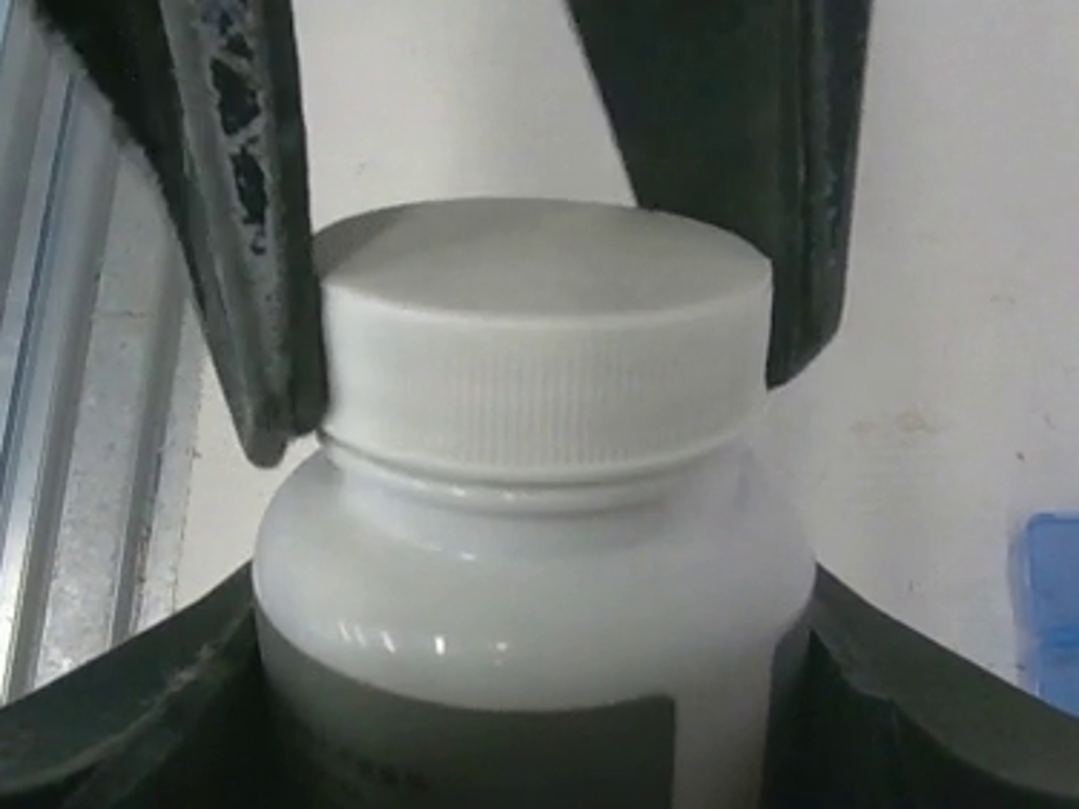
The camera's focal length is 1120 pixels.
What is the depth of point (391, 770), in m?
0.089
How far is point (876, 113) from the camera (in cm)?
31.8
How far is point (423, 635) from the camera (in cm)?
8.5
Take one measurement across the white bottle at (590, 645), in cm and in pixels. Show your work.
Actual size ~ 4.6 cm
Edges: (265, 645), (799, 645)
Apparent size = 799 - 265 = 534 px
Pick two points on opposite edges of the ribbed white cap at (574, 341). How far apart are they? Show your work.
Actual size ~ 3.4 cm
Edges: (328, 341), (767, 341)
Apparent size = 767 - 328 = 439 px
